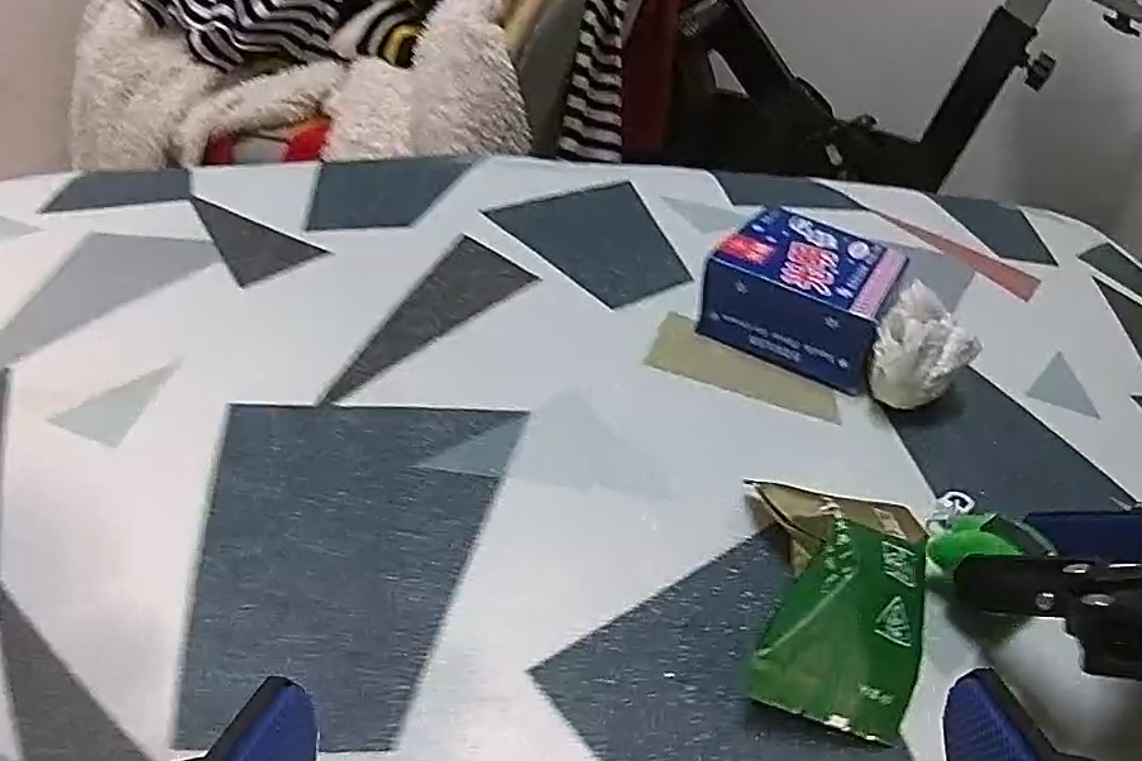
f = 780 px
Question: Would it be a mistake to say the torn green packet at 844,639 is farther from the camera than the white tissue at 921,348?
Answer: yes

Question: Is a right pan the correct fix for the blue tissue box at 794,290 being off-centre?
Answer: yes

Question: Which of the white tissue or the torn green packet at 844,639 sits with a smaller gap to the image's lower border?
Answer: the torn green packet

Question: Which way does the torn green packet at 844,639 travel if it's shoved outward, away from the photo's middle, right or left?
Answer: right

